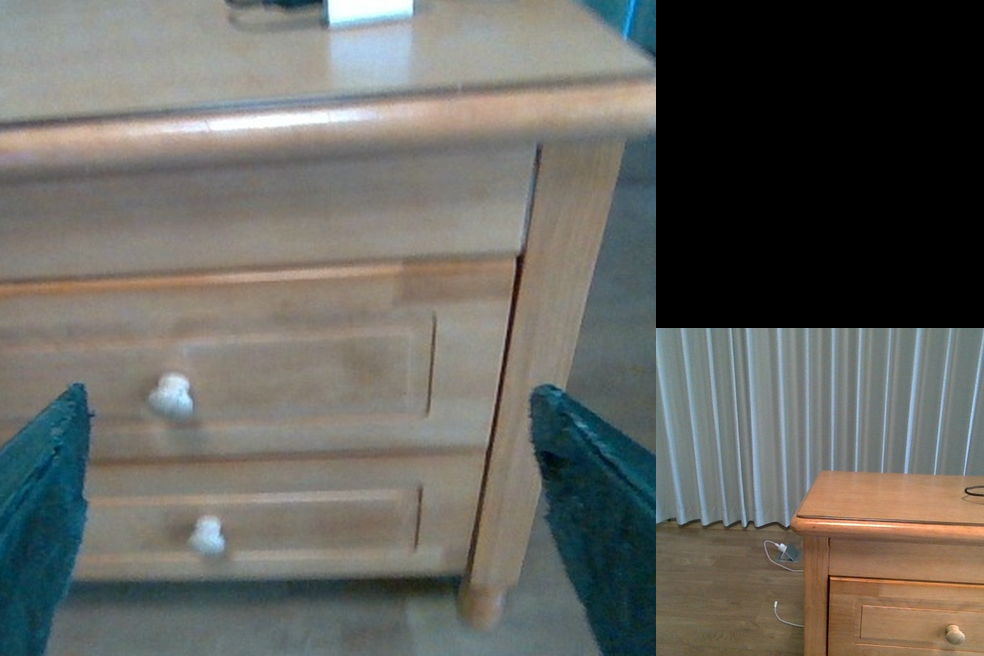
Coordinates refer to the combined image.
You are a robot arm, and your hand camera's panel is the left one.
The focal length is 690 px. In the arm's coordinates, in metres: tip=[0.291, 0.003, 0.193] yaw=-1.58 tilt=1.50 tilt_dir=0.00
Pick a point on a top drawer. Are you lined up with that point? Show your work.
Top drawer: pixel (293, 363)
Where the gripper would land if lowered vertically: (326, 585)
Error right in the image ≈ -0.011 m
Error up in the image ≈ 0.216 m
Image right, in the arm's axes = (cos(yaw), sin(yaw)) = (cos(-1.58), sin(-1.58)) = (-0.009, -1.000)
Image up, in the arm's axes = (-sin(yaw), cos(yaw)) = (1.000, -0.009)
Move = error right × image right + error up × image up = -0.011 × (-0.009, -1.000) + 0.216 × (1.000, -0.009) = (0.216, 0.009) m
Goal = tip + move = (0.291, 0.003) + (0.216, 0.009) = (0.507, 0.012) m
Length of the move = √(0.216² + 0.009²) = 0.216 m
Lined up (within 0.02 m)? 0.216 ≥ 0.02, so no
